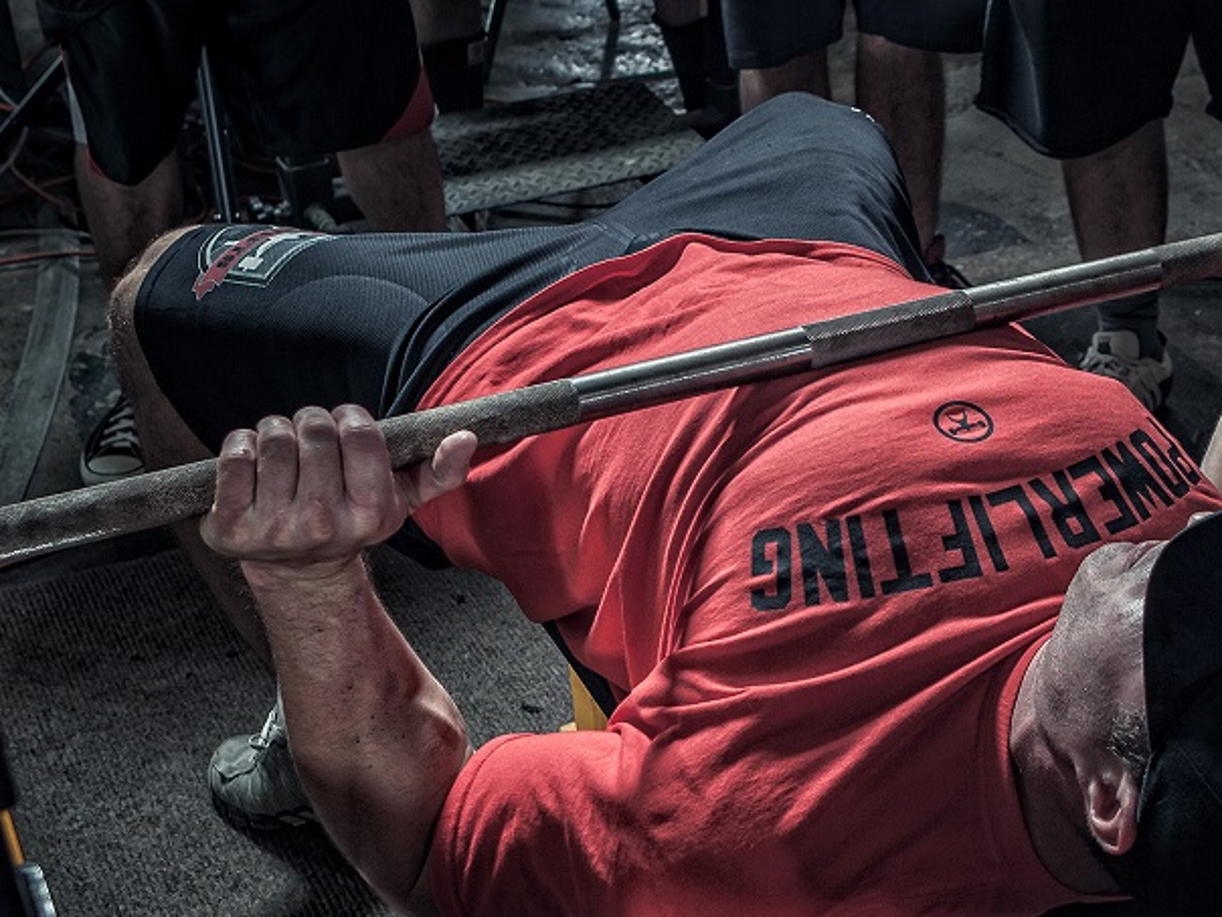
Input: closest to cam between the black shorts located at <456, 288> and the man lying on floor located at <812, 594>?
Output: The man lying on floor
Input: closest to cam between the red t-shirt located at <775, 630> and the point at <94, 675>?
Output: The red t-shirt located at <775, 630>
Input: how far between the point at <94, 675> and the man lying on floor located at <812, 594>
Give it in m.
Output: 0.876m
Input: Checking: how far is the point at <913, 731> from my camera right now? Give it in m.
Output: 1.535m
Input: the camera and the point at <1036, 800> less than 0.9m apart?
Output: No
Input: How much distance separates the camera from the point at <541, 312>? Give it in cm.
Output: 182.6cm
